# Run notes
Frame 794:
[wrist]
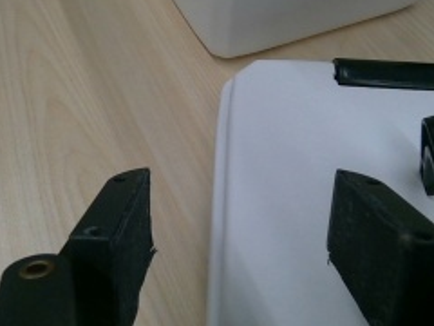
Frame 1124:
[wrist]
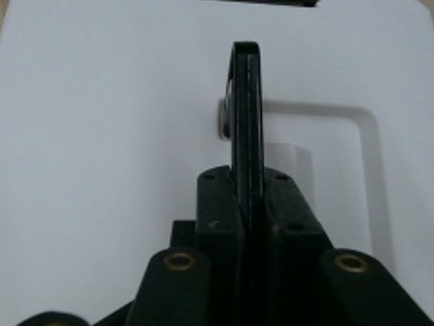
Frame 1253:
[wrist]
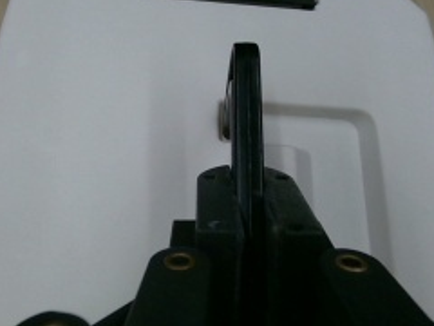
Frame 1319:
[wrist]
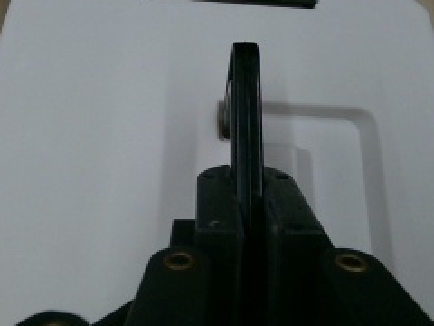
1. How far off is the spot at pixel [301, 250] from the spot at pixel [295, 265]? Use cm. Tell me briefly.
Just about 0.3cm.
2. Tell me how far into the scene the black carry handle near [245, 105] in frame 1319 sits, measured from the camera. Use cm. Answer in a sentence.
The camera is 9.9cm from the black carry handle near [245, 105] in frame 1319.
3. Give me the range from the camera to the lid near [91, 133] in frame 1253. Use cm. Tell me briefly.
11.7cm.
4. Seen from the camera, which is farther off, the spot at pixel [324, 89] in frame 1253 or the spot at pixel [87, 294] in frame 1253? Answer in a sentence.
The spot at pixel [324, 89] in frame 1253 lies farther out.
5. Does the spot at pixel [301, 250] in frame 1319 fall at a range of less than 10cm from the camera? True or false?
True
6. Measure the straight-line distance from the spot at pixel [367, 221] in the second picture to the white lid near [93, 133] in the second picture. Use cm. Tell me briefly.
Straight line: 9.1cm.
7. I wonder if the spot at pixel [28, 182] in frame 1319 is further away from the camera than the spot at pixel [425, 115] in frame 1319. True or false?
False
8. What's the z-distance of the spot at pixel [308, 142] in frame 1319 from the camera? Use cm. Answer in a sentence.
It's 13.7cm away.
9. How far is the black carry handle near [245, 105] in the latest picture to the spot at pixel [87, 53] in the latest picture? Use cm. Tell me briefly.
Roughly 6.4cm.
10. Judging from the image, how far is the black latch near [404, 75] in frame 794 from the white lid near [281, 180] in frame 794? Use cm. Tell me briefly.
8.8cm
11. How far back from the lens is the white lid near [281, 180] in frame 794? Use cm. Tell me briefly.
Roughly 16.5cm.
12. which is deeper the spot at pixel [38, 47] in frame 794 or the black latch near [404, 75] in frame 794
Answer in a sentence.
It's the spot at pixel [38, 47] in frame 794.
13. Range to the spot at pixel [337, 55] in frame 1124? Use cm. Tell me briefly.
About 14.8cm from the camera.
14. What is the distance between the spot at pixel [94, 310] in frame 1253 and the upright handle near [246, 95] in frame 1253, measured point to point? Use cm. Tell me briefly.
Close to 6.6cm.
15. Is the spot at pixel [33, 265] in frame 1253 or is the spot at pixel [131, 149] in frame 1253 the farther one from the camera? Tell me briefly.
Probably the spot at pixel [131, 149] in frame 1253.
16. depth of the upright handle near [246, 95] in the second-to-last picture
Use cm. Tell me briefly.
Roughly 9.9cm from the viewpoint.
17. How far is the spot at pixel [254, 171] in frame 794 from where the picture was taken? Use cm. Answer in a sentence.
I'd estimate 16.7cm.
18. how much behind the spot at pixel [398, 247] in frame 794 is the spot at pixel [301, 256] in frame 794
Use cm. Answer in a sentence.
That's about 7.6cm.
